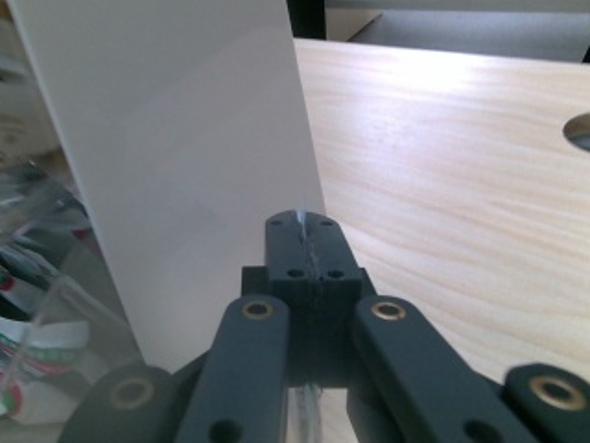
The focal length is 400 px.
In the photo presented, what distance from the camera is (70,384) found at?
0.465 ft

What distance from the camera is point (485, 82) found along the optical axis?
338 millimetres

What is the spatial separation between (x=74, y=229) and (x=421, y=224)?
7.60 inches

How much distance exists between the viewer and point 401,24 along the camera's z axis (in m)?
1.777

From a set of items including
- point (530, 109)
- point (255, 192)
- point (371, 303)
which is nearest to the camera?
point (371, 303)

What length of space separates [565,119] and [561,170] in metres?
0.055

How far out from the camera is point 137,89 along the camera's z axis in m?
0.111

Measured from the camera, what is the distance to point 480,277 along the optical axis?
8.56 inches

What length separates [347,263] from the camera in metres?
0.087

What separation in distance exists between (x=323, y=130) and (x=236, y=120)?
0.674 feet

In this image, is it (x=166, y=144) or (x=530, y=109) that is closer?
(x=166, y=144)

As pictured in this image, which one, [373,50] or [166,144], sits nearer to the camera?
[166,144]

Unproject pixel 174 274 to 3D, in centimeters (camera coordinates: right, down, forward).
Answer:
(-4.5, 2.0, 14.6)

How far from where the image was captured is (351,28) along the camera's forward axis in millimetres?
1747

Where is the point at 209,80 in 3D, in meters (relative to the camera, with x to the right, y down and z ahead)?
(-0.028, -0.046, 0.128)

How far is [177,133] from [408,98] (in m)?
0.267

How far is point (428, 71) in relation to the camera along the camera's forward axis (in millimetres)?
368
